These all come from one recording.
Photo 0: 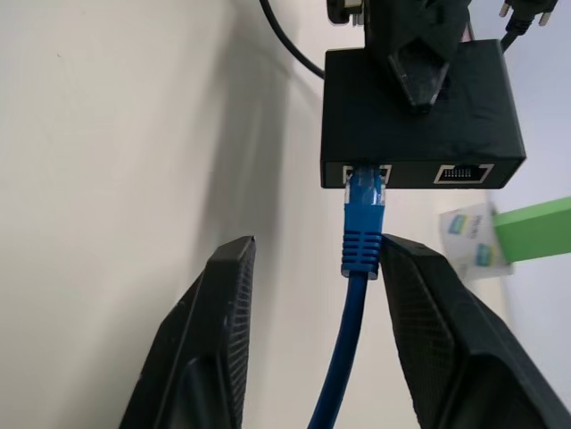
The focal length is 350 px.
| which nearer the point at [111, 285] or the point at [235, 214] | the point at [111, 285] |
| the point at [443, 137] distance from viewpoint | 4.4 inches |
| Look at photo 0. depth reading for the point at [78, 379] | 4.1 inches |
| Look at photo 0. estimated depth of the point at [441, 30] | 4.7 inches |
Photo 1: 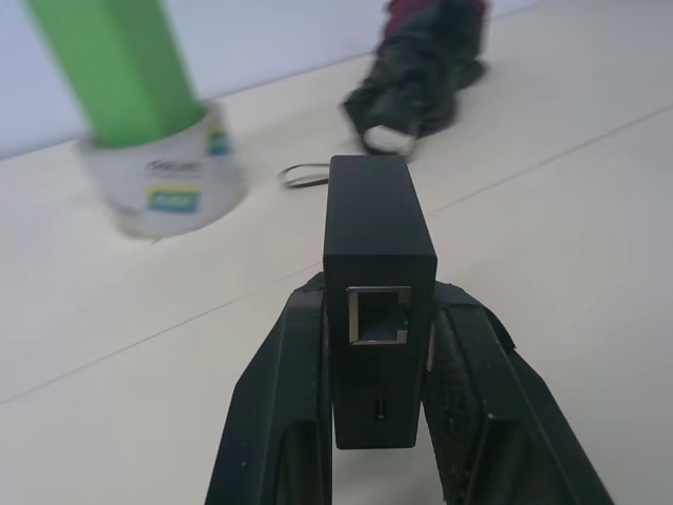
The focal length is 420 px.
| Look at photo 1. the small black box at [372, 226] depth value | 3.1 inches |
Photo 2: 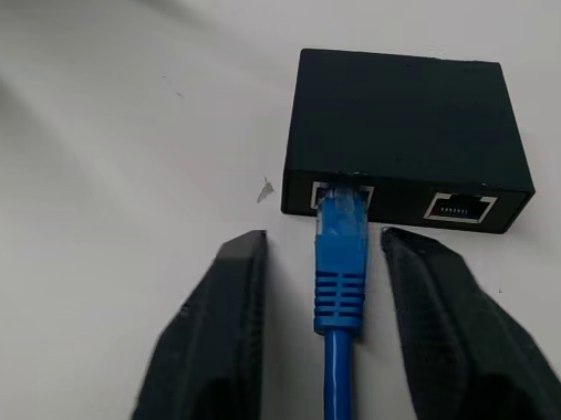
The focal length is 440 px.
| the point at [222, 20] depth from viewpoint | 6.2 inches |
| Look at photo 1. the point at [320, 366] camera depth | 2.5 inches |
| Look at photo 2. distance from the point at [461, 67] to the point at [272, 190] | 2.4 inches |
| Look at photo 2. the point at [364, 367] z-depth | 3.6 inches |
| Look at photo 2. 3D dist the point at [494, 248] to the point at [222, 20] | 4.7 inches |
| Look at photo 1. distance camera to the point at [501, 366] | 2.5 inches |
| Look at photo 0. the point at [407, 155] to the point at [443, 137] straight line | 0.5 inches |
